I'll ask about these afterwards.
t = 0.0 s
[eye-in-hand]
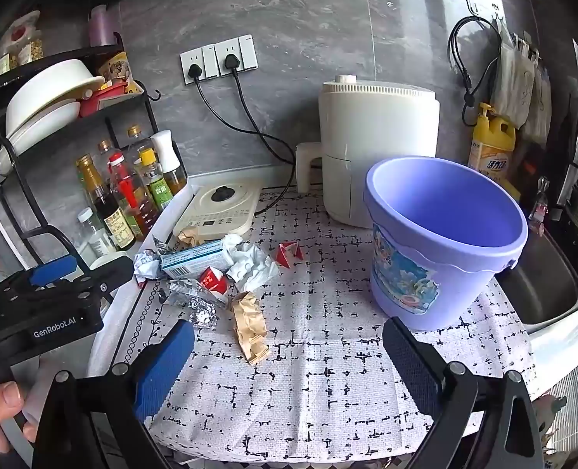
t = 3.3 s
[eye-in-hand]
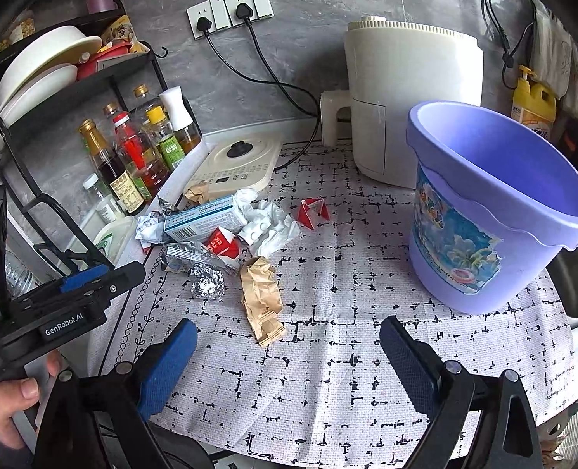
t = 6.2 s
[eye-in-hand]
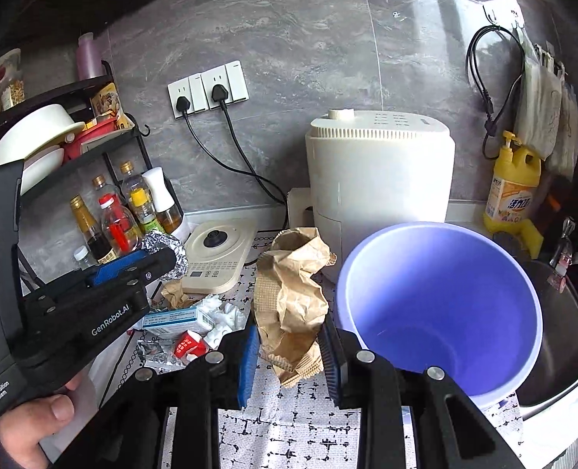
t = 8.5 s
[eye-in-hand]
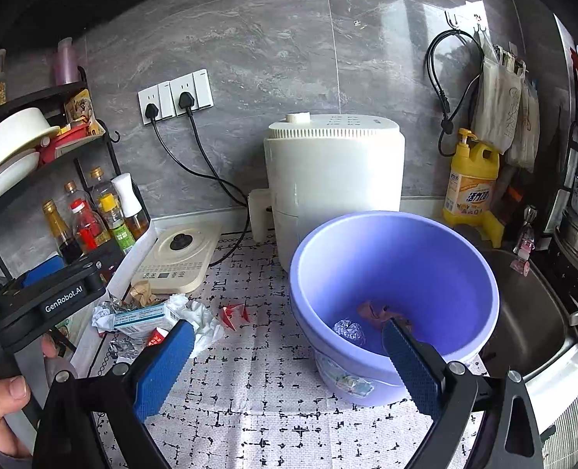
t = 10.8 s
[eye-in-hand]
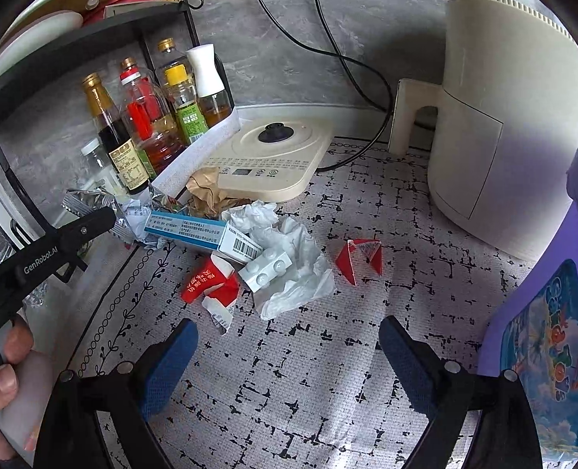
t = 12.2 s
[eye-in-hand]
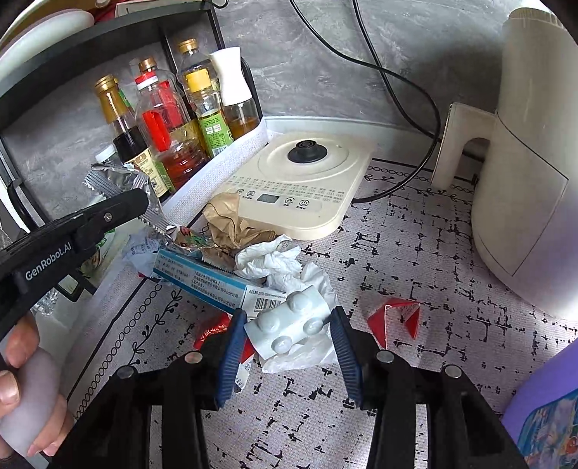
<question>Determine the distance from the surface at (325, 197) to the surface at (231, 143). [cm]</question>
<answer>21.4cm</answer>
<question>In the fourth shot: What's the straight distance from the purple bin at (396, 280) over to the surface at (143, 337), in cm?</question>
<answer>39.5cm</answer>
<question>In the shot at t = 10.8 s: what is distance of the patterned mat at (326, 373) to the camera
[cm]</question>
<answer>15.1cm</answer>
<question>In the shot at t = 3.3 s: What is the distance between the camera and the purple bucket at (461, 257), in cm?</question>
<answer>15.0cm</answer>
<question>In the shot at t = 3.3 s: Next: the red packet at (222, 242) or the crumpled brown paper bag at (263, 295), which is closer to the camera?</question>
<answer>the crumpled brown paper bag</answer>
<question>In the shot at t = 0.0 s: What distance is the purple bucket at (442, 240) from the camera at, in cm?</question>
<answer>15.3cm</answer>
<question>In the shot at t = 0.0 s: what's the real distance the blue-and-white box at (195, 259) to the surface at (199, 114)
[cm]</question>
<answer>39.2cm</answer>
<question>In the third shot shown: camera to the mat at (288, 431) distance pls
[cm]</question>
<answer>21.0cm</answer>
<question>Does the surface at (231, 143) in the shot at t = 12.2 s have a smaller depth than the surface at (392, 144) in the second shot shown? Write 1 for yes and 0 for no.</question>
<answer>0</answer>
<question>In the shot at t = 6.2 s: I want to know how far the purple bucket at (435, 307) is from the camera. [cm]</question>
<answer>25.3cm</answer>
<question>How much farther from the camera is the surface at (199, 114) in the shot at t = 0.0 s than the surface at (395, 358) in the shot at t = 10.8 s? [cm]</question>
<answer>42.0cm</answer>
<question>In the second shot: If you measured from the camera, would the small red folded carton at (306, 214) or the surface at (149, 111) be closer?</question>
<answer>the small red folded carton at (306, 214)</answer>
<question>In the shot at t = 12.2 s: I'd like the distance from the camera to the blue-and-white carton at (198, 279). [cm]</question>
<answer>15.9cm</answer>
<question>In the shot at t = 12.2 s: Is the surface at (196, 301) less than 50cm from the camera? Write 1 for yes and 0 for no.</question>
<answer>1</answer>
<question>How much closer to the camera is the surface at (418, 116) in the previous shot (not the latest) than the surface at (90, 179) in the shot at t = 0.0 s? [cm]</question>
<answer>5.2cm</answer>
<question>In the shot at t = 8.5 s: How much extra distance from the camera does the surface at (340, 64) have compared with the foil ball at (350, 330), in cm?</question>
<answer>9.8cm</answer>
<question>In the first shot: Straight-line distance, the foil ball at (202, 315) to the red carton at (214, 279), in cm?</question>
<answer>7.7cm</answer>
